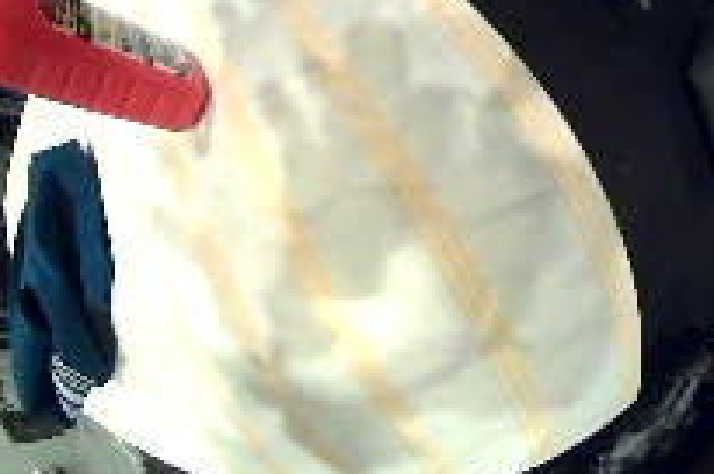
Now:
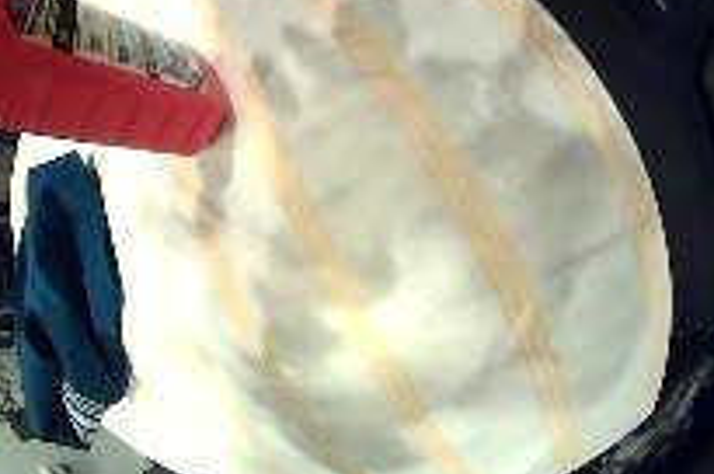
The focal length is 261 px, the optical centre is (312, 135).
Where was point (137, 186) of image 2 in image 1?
[131, 167]
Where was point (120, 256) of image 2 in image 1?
[113, 236]
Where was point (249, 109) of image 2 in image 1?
[225, 94]
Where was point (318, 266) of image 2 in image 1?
[277, 220]
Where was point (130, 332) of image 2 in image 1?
[118, 310]
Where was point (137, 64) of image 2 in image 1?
[137, 53]
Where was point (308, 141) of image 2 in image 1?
[270, 116]
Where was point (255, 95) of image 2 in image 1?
[231, 83]
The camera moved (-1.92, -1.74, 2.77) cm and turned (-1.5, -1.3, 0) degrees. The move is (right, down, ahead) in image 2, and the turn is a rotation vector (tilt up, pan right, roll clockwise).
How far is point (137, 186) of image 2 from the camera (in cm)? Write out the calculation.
In image 1: (131, 167)
Lens distortion: too large to triangulate
Depth by eye ≈ 18.2 cm
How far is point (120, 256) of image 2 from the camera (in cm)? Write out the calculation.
In image 1: (113, 236)
Lens distortion: too large to triangulate
Depth by eye ≈ 18.7 cm
